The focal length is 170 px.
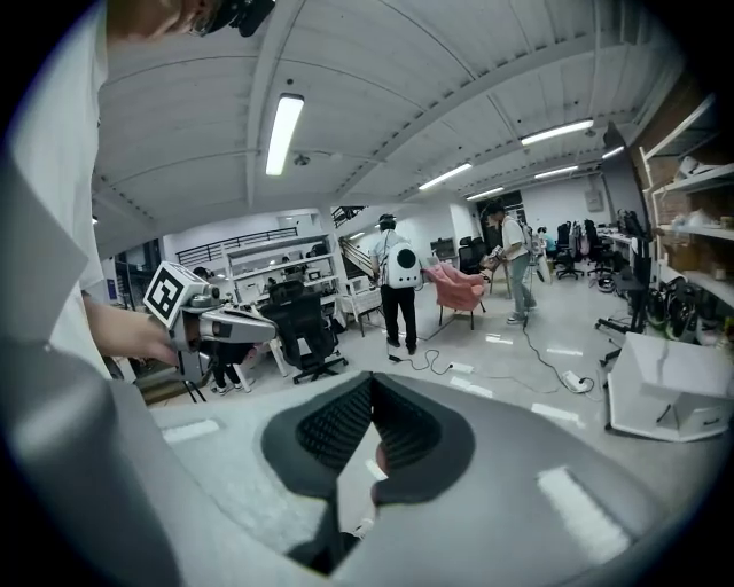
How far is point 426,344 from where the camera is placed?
2.066 meters

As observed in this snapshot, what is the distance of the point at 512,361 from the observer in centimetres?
128.1

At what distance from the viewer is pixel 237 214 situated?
2724mm

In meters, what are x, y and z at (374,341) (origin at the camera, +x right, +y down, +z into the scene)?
(0.060, 0.772, 2.515)

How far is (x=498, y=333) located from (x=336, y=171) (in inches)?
143.62

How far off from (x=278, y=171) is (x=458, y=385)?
3023mm

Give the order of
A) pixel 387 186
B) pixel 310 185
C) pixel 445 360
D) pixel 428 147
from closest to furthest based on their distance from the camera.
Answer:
pixel 445 360 < pixel 428 147 < pixel 310 185 < pixel 387 186

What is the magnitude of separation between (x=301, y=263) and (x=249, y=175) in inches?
63.78

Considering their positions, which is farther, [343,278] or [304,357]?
[343,278]

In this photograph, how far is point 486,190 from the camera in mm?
4269

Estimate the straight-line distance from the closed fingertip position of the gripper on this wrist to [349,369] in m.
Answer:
2.056

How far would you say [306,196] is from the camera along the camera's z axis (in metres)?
3.427

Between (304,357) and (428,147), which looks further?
(428,147)

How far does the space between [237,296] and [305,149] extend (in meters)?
2.563

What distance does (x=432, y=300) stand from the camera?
3653 millimetres

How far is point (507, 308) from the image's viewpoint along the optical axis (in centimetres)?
229.6

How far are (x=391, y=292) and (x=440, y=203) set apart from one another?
420.9cm

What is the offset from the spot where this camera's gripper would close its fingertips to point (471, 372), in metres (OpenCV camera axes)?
(0.925, 0.697, 1.246)

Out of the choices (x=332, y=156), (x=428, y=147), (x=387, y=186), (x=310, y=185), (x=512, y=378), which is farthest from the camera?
(x=387, y=186)

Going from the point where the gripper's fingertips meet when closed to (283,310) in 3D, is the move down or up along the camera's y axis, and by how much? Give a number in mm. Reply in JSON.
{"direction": "down", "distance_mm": 119}

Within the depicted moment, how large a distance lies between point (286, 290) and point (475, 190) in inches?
237.61

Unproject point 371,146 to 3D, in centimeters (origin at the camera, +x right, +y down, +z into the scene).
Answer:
(0.9, -224.8, 226.8)

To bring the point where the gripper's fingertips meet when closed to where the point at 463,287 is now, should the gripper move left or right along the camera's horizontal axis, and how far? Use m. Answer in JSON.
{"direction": "right", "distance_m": 1.193}

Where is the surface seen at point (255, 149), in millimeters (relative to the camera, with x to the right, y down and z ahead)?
(-1290, -1567, 1412)

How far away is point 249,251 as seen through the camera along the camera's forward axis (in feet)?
8.718

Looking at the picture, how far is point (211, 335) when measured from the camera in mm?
182

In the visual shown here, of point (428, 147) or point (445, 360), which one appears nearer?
point (445, 360)
